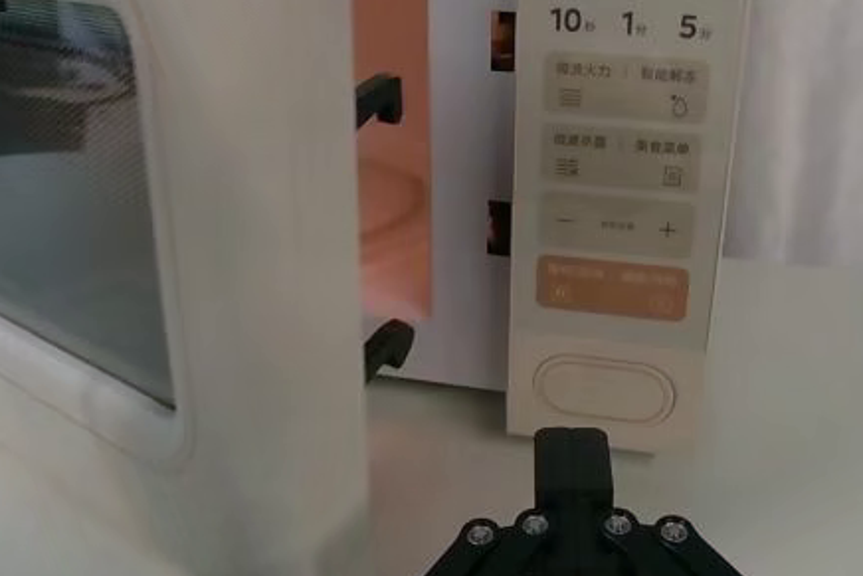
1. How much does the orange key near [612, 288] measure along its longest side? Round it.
2 inches, roughly.
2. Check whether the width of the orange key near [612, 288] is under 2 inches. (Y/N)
Y
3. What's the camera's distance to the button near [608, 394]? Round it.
Looks like 13 inches.
